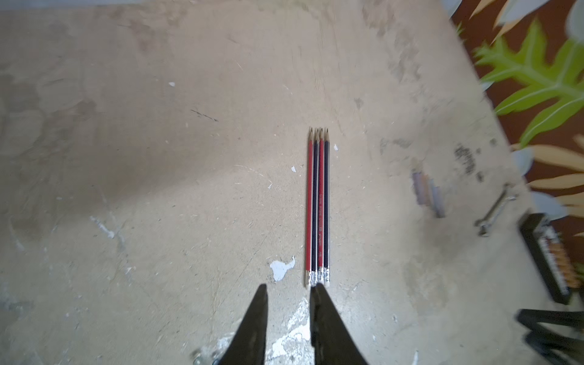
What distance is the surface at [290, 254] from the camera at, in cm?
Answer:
Close to 23.9 centimetres.
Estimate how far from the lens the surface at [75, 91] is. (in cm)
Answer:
Its depth is about 20.0 centimetres.
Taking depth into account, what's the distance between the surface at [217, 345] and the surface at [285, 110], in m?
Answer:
The distance is about 0.257 metres.
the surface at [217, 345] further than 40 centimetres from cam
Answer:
No.
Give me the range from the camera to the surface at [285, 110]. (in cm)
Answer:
Somewhere near 27.2 centimetres.
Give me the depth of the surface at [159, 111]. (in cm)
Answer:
It's roughly 22.1 centimetres from the lens.
